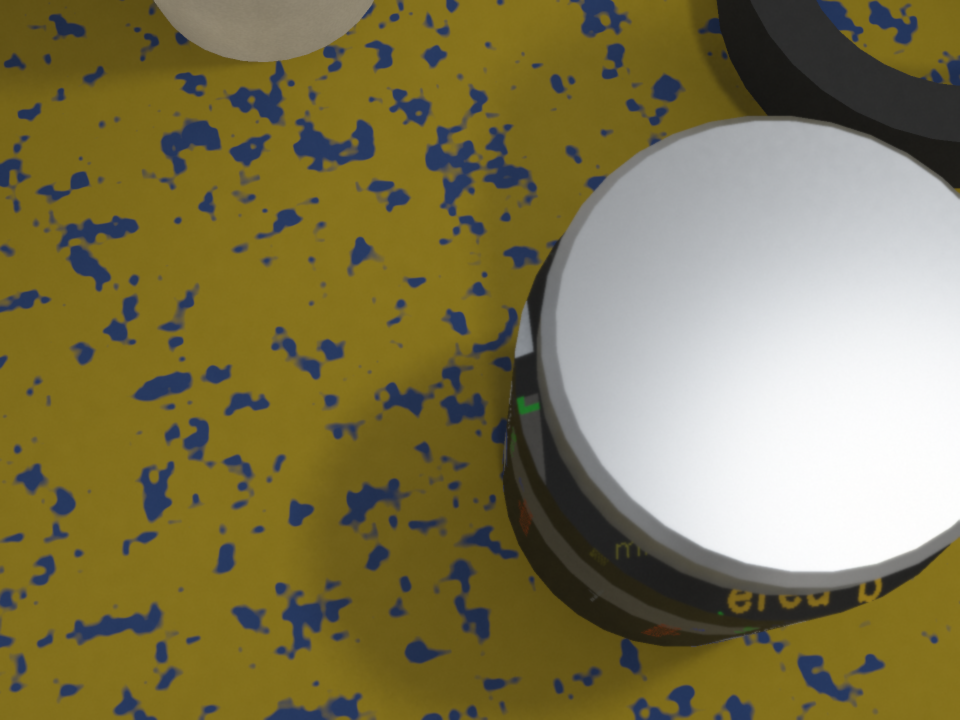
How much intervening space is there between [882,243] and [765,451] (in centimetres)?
3.6

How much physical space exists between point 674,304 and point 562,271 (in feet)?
0.05

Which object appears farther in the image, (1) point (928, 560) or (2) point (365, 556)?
(2) point (365, 556)

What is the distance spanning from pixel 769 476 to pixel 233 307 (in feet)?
0.52

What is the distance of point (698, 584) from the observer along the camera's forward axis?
16.3 centimetres

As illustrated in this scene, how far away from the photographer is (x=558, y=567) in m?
0.21

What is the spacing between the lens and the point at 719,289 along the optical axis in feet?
0.52

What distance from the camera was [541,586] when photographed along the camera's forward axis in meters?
0.25

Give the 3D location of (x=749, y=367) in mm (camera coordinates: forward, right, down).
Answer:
(155, 37, 1)

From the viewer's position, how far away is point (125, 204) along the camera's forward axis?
0.28 m

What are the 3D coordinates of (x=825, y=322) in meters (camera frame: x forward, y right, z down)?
(0.157, 0.048, -0.005)

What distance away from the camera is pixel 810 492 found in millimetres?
150

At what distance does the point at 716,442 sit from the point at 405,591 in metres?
0.12

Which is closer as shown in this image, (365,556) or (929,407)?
(929,407)

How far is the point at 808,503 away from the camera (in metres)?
0.15

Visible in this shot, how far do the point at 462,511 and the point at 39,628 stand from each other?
0.10 metres

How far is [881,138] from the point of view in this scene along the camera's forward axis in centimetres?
26.4

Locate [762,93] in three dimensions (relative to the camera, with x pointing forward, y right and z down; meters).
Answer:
(0.282, 0.071, -0.067)

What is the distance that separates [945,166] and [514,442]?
5.61 inches

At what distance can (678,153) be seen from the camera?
0.539 feet
